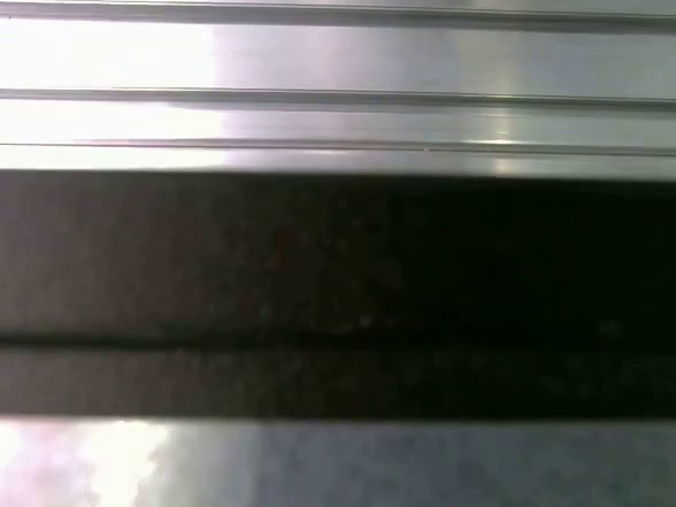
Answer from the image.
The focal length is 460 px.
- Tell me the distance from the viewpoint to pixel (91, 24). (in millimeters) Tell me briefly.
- From the viewpoint of this photo, pixel (91, 24) is 201 mm away.
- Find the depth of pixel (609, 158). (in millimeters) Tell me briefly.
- The depth of pixel (609, 158) is 201 mm.
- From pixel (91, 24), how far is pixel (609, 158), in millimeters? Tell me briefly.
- As the crow flies, pixel (91, 24) to pixel (609, 158) is 238 mm.
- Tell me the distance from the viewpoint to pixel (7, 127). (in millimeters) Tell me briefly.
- Pixel (7, 127) sits 199 mm from the camera.
